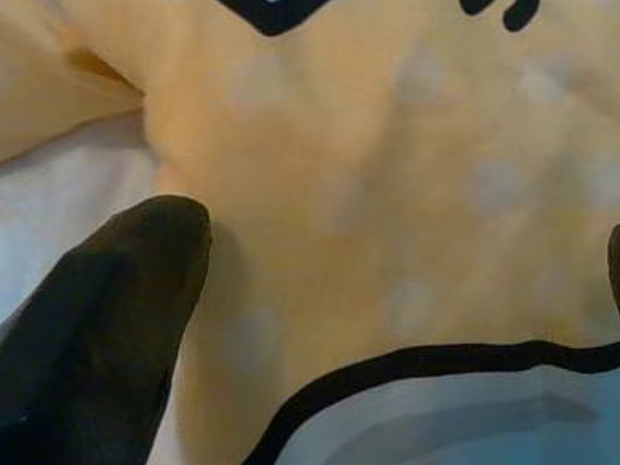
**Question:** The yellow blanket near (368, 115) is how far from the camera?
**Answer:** 11.3 cm.

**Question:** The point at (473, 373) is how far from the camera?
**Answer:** 13.5 cm.

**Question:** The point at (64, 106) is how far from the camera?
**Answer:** 14.3 cm.

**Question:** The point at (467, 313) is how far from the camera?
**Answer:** 13.0 cm.

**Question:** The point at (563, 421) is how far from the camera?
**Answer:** 14.9 cm.

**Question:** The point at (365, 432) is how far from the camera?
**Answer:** 13.1 cm.

